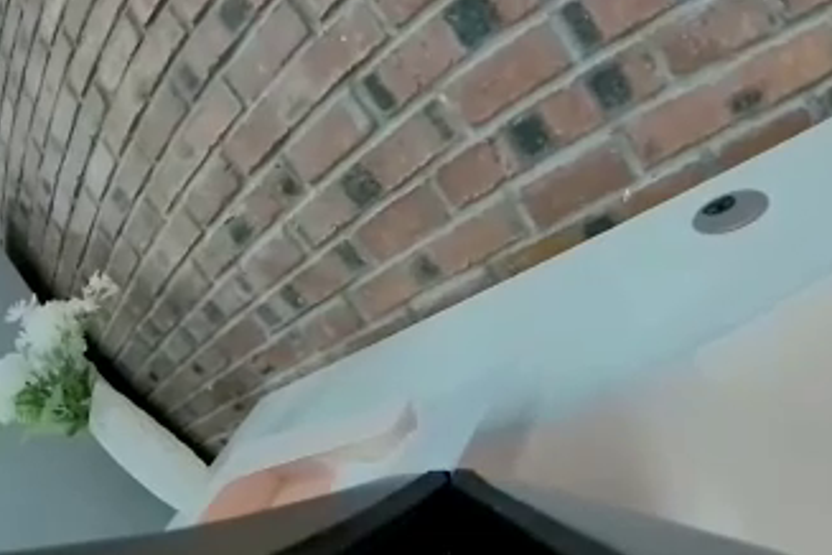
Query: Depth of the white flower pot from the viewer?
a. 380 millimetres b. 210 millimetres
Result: a.
